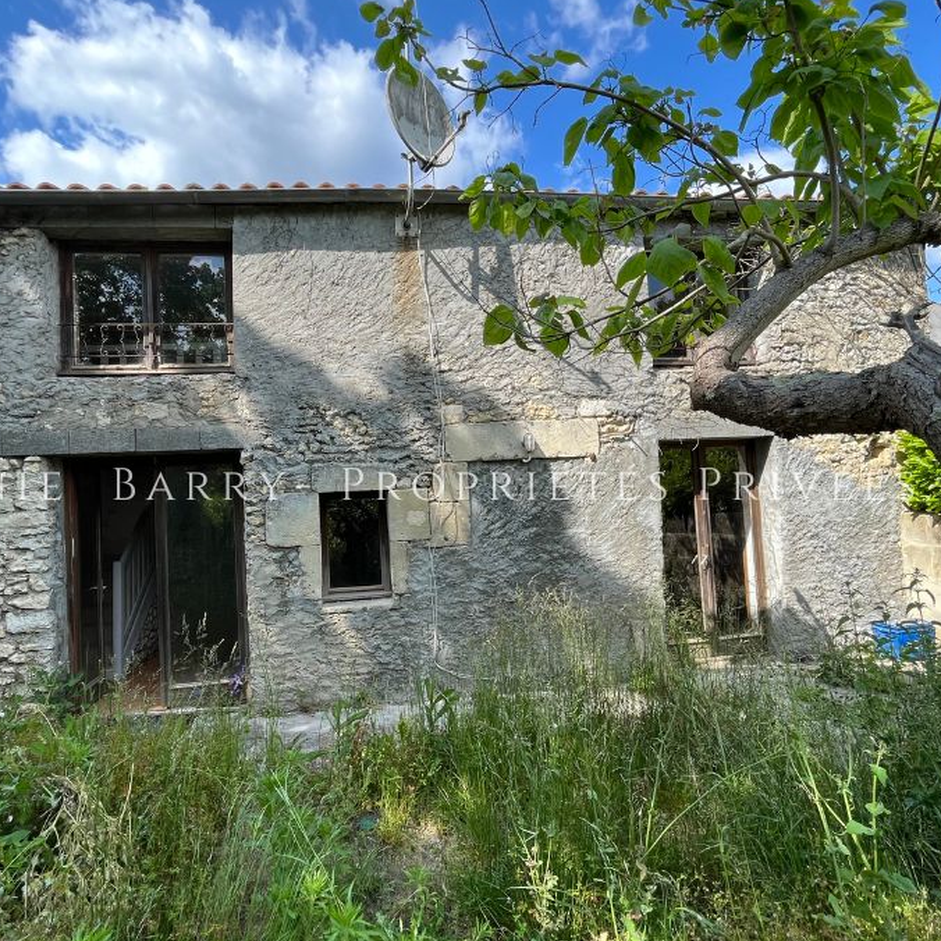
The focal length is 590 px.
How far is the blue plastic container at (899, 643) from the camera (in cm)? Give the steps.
Edge pixels: (872, 639), (935, 639)
Actual size ~ 27.2 cm
Size in the image = 935 - 872 = 63 px
Depth = focal length * actual size / size in the image = 590 * 27.2 / 63 = 254.7 cm
